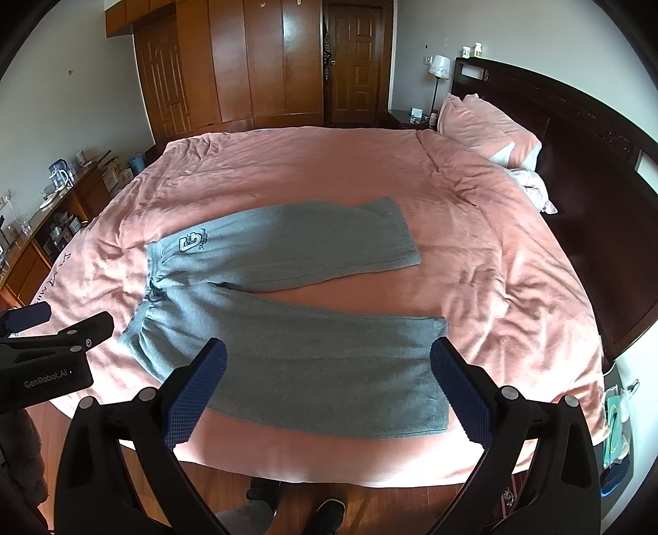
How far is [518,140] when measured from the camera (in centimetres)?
77.6

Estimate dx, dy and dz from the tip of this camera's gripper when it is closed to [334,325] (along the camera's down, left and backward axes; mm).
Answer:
(67, -13, -345)

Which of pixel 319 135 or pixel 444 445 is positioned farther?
pixel 319 135

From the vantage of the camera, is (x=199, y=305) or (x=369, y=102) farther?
(x=369, y=102)

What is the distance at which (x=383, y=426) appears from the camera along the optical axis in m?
0.372

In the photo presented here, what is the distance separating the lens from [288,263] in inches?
22.55

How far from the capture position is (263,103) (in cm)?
239.6

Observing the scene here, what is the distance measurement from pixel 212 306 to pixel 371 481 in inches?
18.52

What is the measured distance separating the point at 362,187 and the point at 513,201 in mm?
535

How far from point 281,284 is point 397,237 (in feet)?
0.997

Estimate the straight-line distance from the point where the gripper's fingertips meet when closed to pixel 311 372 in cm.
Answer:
32.9

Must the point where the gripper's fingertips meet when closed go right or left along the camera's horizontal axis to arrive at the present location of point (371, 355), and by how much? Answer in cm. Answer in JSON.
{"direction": "right", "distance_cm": 8.1}

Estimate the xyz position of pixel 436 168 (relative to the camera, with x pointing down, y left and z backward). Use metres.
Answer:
(-0.509, -0.546, -1.119)

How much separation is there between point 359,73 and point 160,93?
2.865 meters

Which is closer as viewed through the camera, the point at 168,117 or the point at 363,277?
the point at 363,277

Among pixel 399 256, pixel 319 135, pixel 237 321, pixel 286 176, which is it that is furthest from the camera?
pixel 319 135

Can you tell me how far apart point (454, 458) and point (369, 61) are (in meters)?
3.972

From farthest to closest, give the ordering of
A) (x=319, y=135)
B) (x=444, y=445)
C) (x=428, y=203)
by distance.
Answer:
(x=319, y=135) → (x=428, y=203) → (x=444, y=445)

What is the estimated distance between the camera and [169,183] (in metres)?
0.974

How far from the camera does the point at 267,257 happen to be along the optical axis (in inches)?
22.97

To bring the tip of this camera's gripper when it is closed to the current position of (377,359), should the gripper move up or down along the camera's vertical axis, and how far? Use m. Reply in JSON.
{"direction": "down", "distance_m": 0.125}

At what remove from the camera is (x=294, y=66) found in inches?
81.45

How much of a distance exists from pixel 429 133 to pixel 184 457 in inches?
70.03

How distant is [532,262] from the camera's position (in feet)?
1.819

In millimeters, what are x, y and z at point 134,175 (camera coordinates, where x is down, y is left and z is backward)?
(-1263, 2543, -2483)

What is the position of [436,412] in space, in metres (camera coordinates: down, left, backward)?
(0.253, -0.197, -0.373)

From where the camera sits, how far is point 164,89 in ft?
7.651
